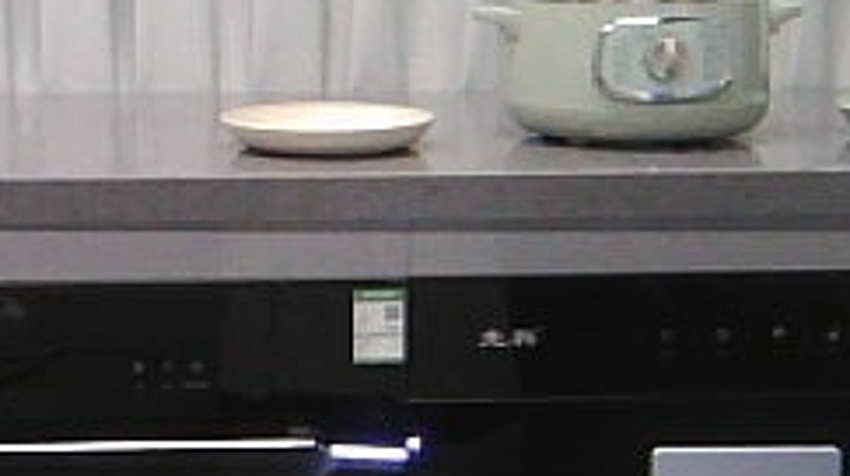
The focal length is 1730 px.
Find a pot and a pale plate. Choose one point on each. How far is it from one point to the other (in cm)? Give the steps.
Pot: at (627, 68), depth ≈ 150.9 cm
Pale plate: at (292, 127), depth ≈ 164.3 cm
Offset across the image ≈ 29.3 cm
Depth offset = 164.3 - 150.9 = 13.4 cm
Straight-line distance = √(offset across the image² + depth offset²) = √(29.3² + 13.4²) = 32.2 cm
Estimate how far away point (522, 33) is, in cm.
158.9
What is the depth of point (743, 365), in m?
1.481
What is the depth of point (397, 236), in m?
1.448
